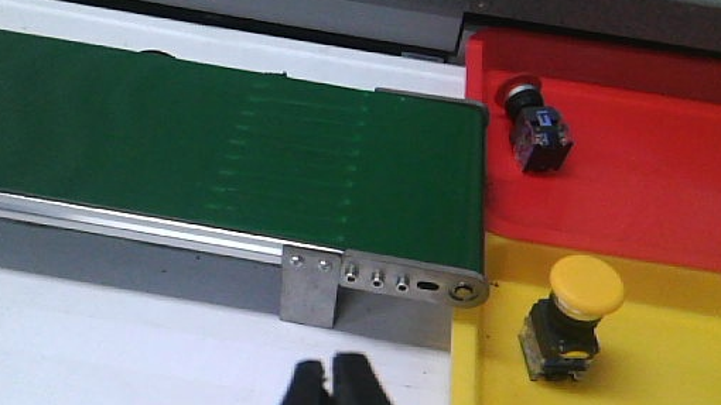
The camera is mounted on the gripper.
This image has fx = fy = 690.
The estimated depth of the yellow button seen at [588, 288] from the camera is 14.1 inches.
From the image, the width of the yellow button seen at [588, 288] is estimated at 1.4 inches.
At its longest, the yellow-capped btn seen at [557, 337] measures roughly 2.9 inches.
